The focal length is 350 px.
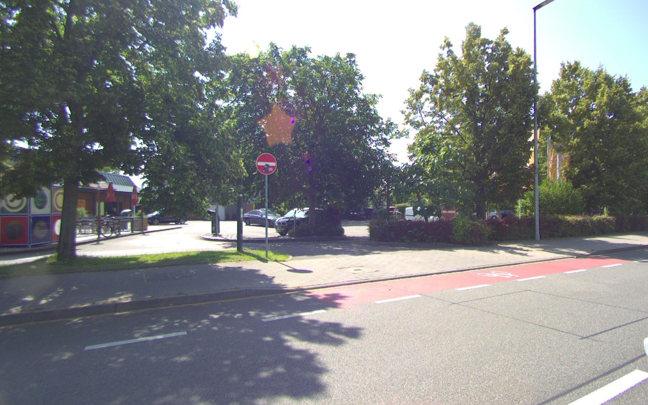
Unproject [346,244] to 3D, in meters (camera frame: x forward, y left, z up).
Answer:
(14.62, -0.95, -1.69)

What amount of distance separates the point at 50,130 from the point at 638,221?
3104cm

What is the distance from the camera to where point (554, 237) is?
15.9 m

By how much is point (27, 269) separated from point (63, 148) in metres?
2.54

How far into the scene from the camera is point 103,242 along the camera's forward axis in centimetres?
1631

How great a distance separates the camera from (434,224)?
14.1m

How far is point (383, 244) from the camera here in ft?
46.3

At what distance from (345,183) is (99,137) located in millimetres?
12307

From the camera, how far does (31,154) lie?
723 cm

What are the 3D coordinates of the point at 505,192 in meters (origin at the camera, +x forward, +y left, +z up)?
(16.56, -8.62, 0.45)

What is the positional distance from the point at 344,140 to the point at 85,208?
3000cm

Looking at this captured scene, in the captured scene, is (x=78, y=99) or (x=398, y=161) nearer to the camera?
(x=78, y=99)

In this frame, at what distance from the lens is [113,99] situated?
7.18m

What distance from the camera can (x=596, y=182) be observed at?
74.5 feet

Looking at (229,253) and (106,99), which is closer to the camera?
(106,99)

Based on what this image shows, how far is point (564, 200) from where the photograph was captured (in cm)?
2069

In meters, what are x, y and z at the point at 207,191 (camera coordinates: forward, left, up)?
(8.46, 2.83, 0.27)

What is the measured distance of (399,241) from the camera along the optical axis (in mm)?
14554

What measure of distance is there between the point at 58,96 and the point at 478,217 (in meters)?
14.1

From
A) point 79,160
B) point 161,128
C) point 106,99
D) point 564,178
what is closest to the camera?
point 161,128

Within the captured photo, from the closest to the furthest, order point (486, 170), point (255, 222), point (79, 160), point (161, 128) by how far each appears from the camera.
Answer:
point (161, 128), point (79, 160), point (486, 170), point (255, 222)

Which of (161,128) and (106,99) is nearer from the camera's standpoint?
(161,128)

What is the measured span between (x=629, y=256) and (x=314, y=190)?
14735 millimetres
